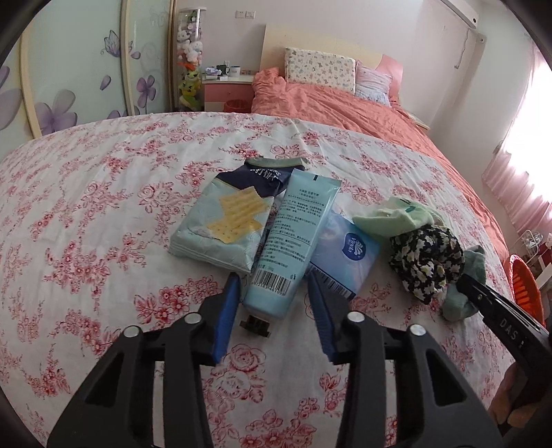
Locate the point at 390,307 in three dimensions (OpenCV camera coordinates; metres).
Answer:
(0.086, 0.062, 0.133)

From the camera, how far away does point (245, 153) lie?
227mm

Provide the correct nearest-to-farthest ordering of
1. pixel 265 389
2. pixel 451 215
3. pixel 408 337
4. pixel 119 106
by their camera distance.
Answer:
pixel 408 337
pixel 265 389
pixel 451 215
pixel 119 106

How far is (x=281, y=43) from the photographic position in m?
1.387

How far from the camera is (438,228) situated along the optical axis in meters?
0.131

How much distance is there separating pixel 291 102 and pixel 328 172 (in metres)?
1.129

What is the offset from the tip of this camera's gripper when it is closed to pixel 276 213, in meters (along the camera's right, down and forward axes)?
(0.002, -0.042, 0.007)

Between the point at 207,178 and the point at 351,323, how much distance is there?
17.2 cm

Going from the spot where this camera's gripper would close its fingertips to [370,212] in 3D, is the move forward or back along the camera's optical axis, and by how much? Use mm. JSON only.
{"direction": "forward", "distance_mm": 65}

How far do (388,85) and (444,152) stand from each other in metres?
1.391

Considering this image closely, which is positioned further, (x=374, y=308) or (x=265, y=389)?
(x=374, y=308)

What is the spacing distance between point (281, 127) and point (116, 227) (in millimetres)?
244

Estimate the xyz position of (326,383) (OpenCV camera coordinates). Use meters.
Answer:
(0.031, 0.092, 0.097)

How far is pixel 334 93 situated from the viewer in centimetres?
147.5

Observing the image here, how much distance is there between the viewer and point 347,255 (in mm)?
132

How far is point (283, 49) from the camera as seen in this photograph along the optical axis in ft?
4.702

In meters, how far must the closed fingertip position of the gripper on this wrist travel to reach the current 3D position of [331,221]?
0.058

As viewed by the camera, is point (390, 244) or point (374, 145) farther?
point (374, 145)

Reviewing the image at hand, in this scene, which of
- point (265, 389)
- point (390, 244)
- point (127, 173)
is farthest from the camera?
point (127, 173)

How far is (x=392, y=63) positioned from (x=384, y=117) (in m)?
0.973

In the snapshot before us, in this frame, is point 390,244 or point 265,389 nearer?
point 265,389

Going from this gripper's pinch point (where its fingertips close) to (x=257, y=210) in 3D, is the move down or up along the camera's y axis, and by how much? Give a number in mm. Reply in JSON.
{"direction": "up", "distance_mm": 44}

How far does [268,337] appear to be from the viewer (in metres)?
0.112

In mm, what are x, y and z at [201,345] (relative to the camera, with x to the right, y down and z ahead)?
(-26, 43, 64)

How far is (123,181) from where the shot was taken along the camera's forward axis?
17.4 centimetres

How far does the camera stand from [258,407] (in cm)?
8.4

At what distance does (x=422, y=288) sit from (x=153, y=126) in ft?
1.189
